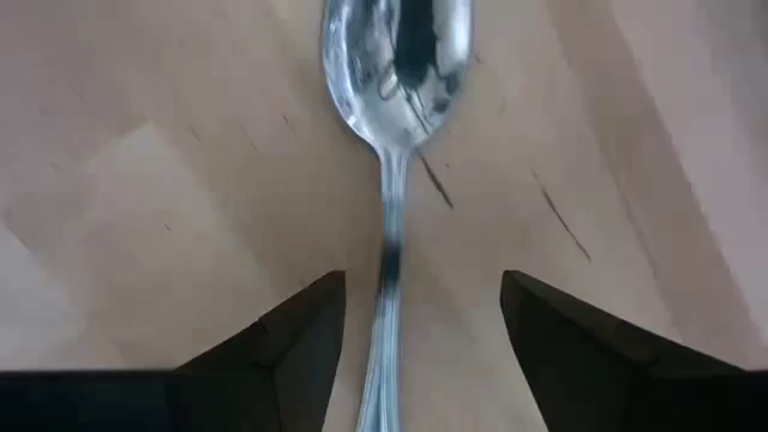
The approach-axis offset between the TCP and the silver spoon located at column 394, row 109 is 0.4 in.
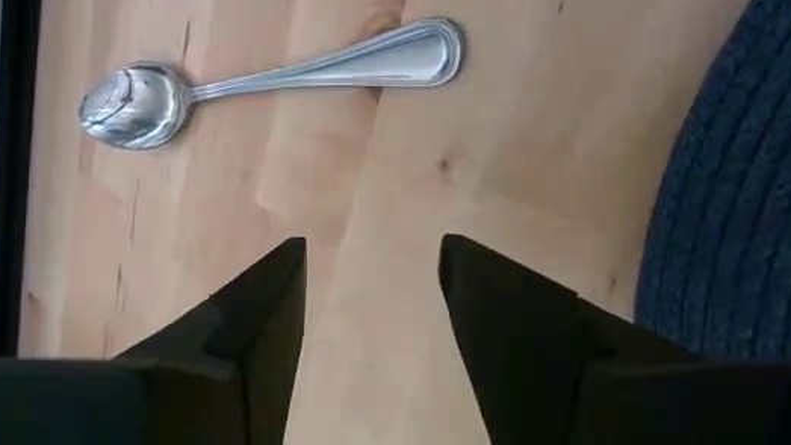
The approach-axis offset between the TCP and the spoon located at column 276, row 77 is 3.7 in.
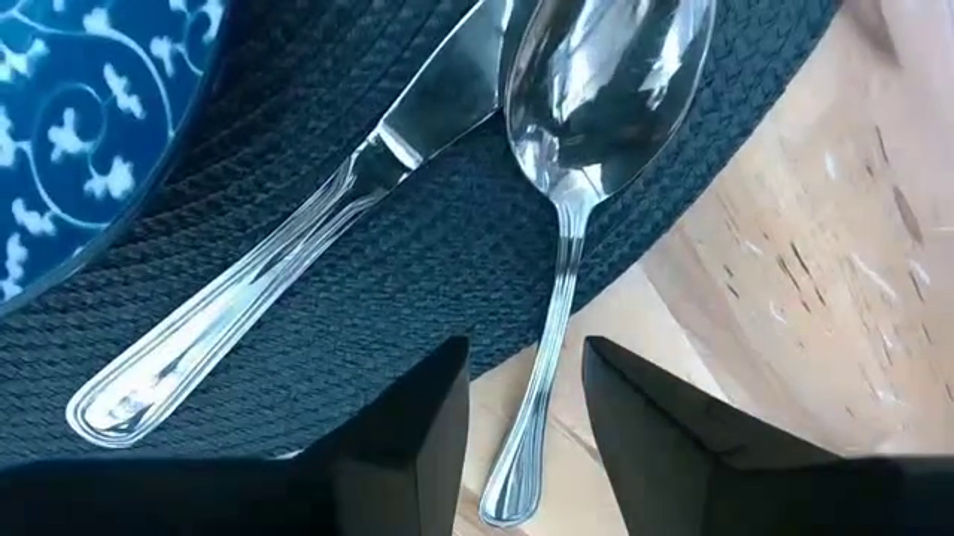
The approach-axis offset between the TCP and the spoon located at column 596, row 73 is 0.3 in.
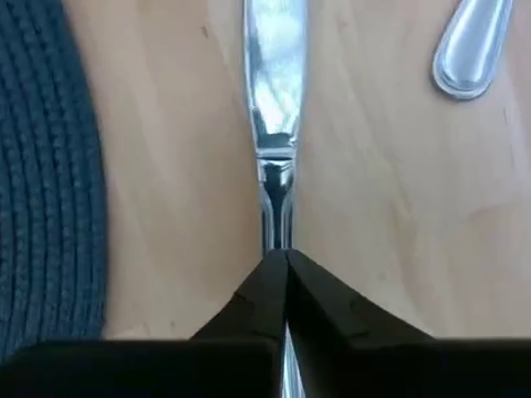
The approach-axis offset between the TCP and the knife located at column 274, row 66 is 0.9 in.
